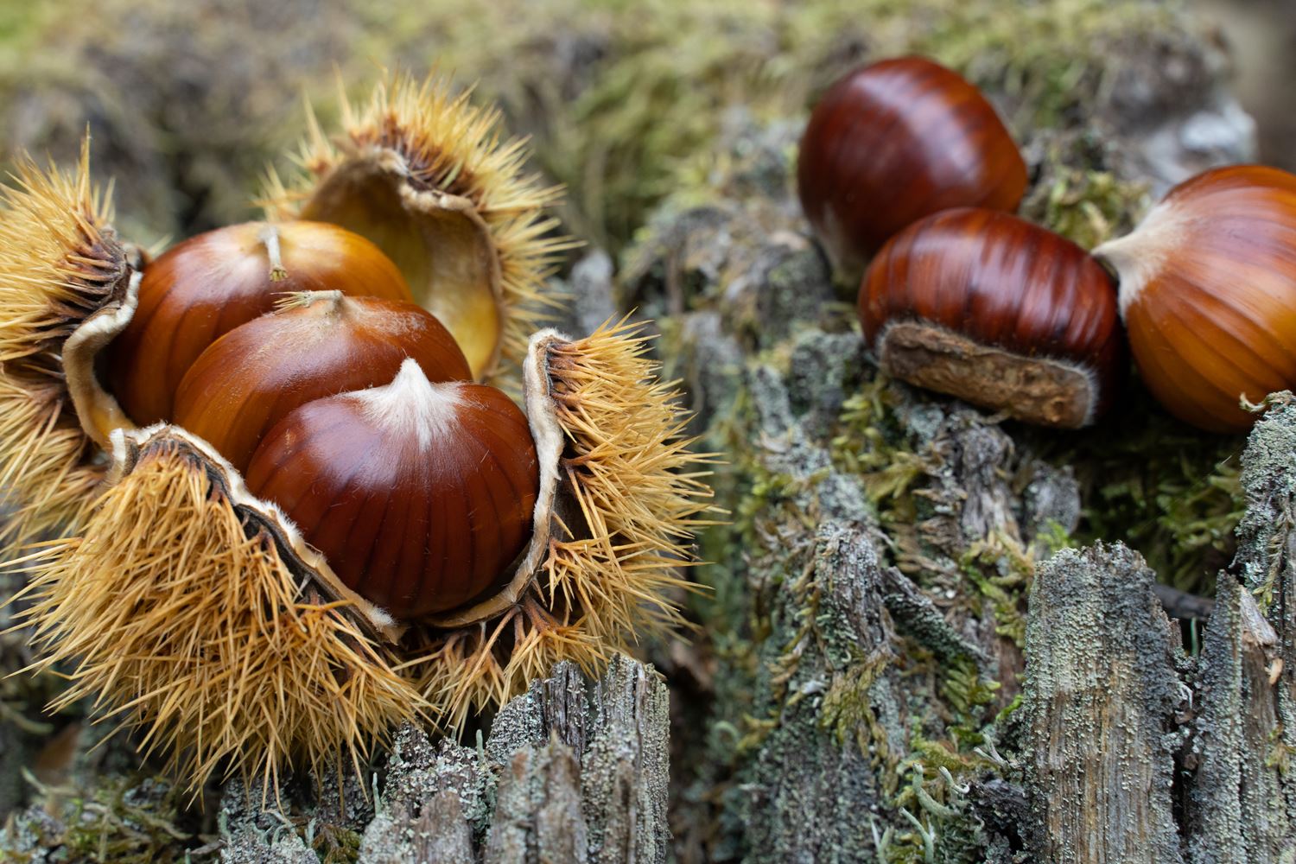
Question: How broad is the spiky chestnut burr near (329, 628)?
Answer: 6.9 cm.

Question: In the actual world, the nut resting on bark near (997, 318) is how far from the glossy brown chestnut near (231, 300)?
Answer: 8.6 cm.

Question: So how long's the nut resting on bark near (997, 318)?
Answer: 3.2 cm.

Question: length the glossy brown chestnut near (231, 300) please
Answer: 3.1 cm.

